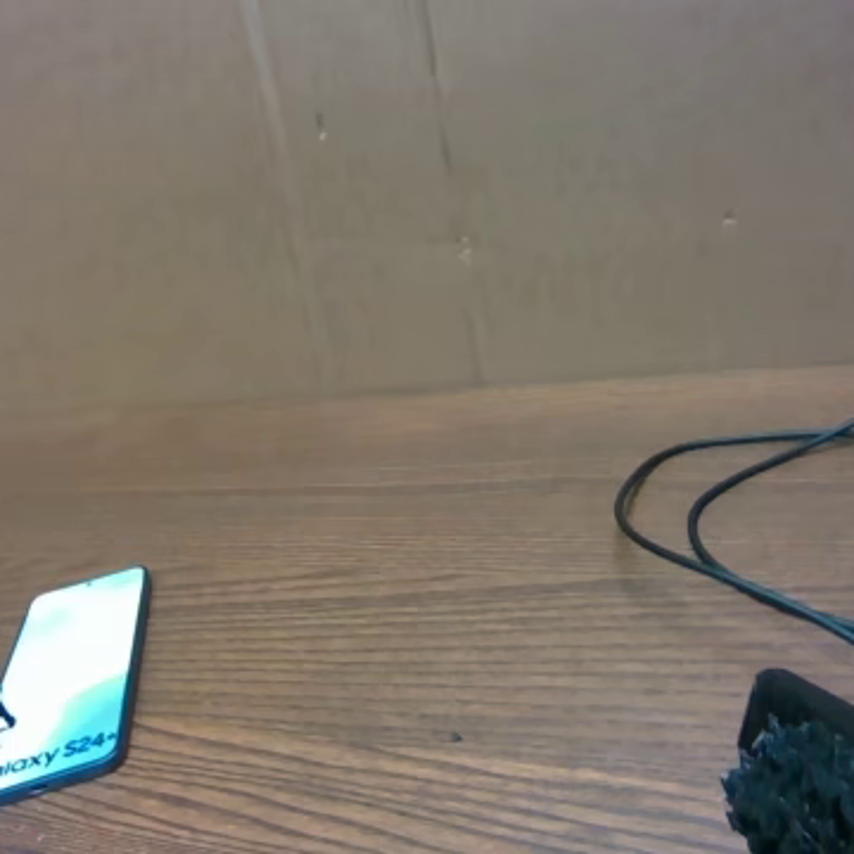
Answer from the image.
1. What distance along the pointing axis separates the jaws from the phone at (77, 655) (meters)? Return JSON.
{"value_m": 0.253}
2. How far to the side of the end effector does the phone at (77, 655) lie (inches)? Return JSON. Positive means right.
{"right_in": -6.4}
